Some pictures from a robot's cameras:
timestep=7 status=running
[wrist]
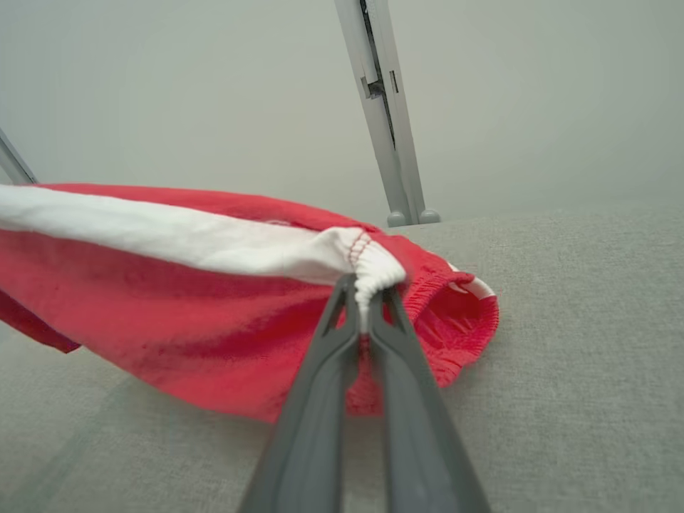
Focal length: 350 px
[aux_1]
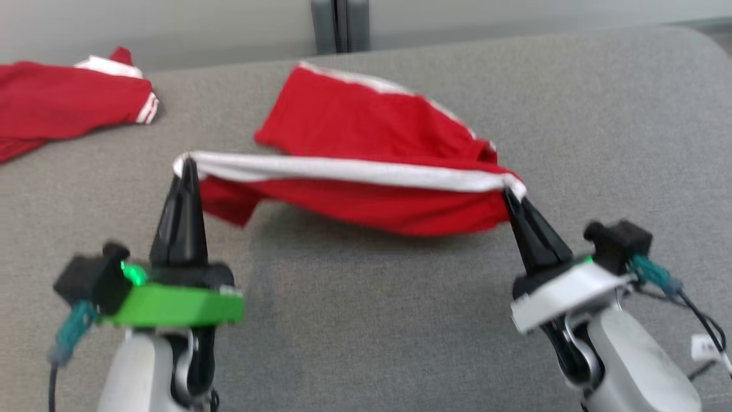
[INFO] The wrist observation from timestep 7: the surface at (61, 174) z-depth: 96 centimeters.
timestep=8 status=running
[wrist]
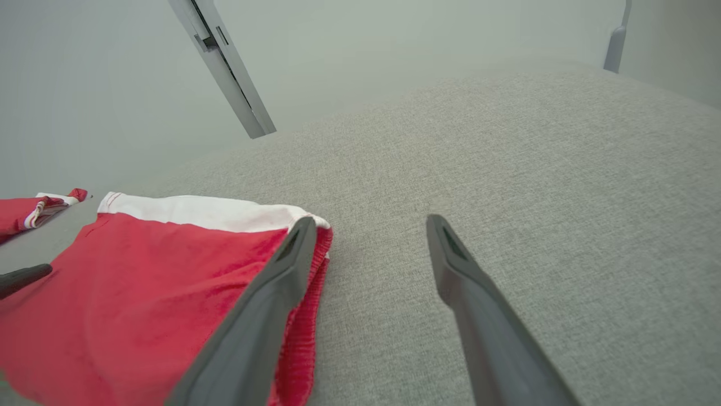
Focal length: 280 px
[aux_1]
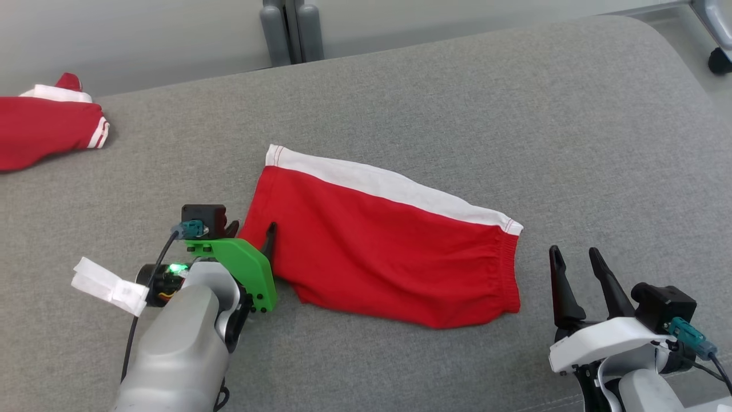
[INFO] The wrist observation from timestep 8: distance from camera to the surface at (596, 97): 27 centimeters.
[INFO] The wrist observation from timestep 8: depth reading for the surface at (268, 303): 7 centimeters.
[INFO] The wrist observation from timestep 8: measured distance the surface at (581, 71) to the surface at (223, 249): 43 centimeters.
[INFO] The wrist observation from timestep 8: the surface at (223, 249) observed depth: 21 centimeters.
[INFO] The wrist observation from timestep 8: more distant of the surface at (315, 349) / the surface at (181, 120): The surface at (181, 120).
